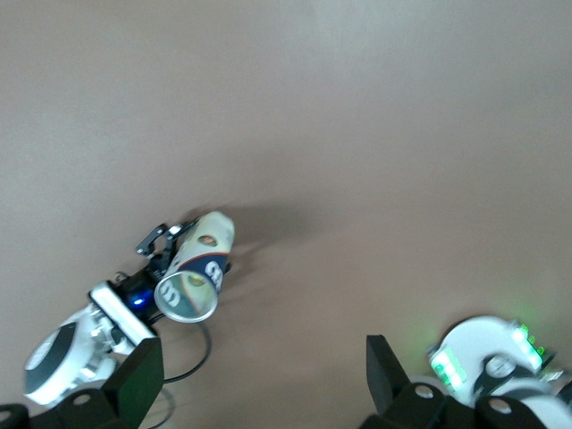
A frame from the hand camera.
real distance the surface at [46, 129] to the surface at [172, 371] (meters):
0.544
distance from camera to the surface at [529, 281] (meters):
0.663
the surface at [172, 371] observed depth (meters):
0.759
sensor-to-surface at [147, 121] distance (meters):
0.559
est. distance the surface at [79, 53] to the surface at [529, 281] (meters):
0.882
the surface at [553, 291] z-depth (meters):
0.671
the surface at [304, 258] z distance from camera (meters):
0.649
